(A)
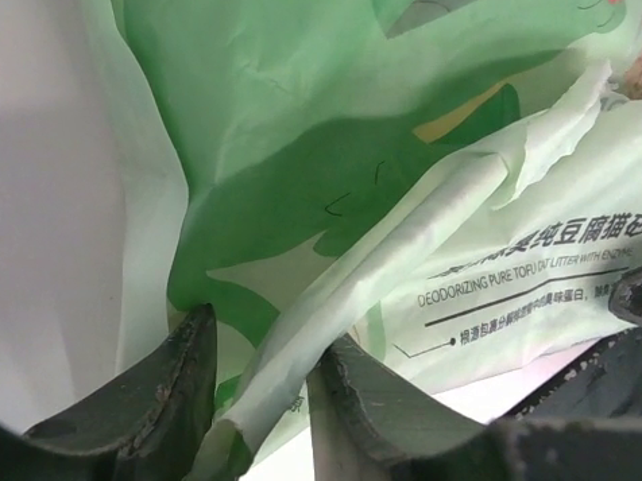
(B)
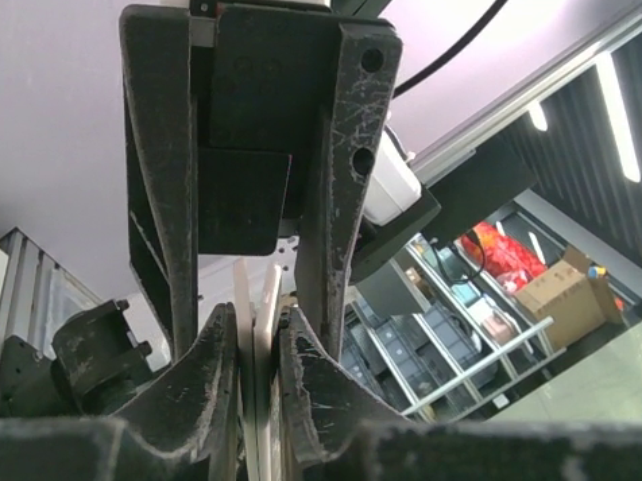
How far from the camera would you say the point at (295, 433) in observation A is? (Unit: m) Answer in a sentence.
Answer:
The estimated depth of the point at (295, 433) in observation A from the camera is 0.194 m.
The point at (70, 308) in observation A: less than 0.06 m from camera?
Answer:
no
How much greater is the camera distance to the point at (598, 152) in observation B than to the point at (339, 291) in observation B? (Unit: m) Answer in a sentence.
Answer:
The range offset of the point at (598, 152) in observation B beyond the point at (339, 291) in observation B is 3.840 m.
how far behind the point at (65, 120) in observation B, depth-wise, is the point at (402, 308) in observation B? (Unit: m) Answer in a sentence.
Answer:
The depth of the point at (402, 308) in observation B exceeds that of the point at (65, 120) in observation B by 0.536 m.
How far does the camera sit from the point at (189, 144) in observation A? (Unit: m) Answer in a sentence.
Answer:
The distance from the camera to the point at (189, 144) in observation A comes out to 0.124 m.
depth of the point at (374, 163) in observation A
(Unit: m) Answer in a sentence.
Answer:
The distance between the lens and the point at (374, 163) in observation A is 0.151 m.
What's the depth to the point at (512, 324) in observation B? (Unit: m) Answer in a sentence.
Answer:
The point at (512, 324) in observation B lies at roughly 4.205 m from the camera.
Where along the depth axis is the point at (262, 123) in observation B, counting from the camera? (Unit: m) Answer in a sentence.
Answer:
Relative to the camera, the point at (262, 123) in observation B sits at a depth of 0.204 m.
